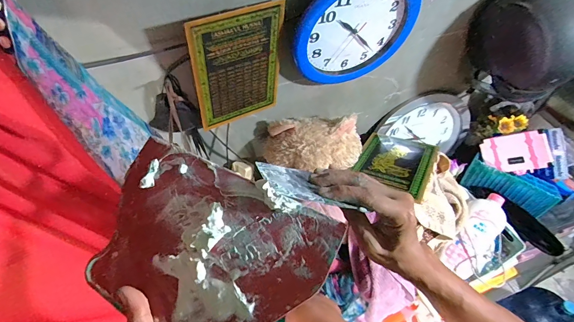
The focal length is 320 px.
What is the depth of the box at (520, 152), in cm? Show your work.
Edges: (483, 160), (550, 149)
True span ≈ 20.8 cm
Span in the image = √((550 - 483)² + (160 - 149)²) = 68 px
Distance = focal length × true span / span in the image = 320 × 20.8 / 68 = 97.9 cm
